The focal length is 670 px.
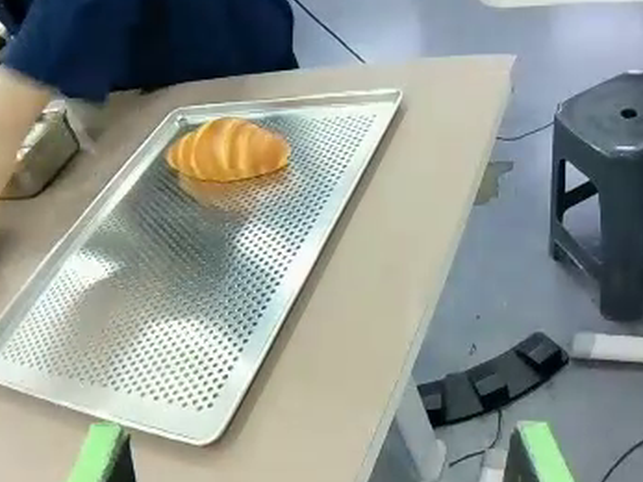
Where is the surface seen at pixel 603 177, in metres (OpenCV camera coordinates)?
(0.544, -0.124, 1.221)

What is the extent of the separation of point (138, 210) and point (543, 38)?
2.15 meters

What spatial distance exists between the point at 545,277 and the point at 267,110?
1.05 metres

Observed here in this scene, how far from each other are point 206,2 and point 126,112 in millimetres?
187

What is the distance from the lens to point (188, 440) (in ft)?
1.44

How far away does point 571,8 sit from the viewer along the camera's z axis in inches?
99.32

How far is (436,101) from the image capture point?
2.159 feet

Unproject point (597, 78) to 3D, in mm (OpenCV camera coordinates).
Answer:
(934, -549, 2106)

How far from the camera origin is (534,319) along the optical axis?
1489 mm

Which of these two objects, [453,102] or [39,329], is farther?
[453,102]

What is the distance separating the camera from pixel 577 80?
2141 millimetres

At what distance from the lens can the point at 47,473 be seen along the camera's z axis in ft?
1.52

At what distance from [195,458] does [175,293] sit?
6.74 inches

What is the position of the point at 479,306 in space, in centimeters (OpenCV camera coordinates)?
(37.7, 15.7, 157.9)

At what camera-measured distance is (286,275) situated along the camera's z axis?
53.2cm

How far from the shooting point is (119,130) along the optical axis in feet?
2.80

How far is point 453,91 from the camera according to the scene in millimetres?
663

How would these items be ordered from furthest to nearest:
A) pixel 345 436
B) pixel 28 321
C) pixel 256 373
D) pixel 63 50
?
pixel 28 321 > pixel 63 50 > pixel 256 373 > pixel 345 436

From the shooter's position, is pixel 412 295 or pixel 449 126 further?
pixel 449 126

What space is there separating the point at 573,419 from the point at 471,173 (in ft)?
2.98

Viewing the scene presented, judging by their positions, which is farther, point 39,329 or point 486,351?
point 486,351

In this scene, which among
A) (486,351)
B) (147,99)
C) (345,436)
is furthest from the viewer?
(486,351)

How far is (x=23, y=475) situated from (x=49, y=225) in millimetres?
344
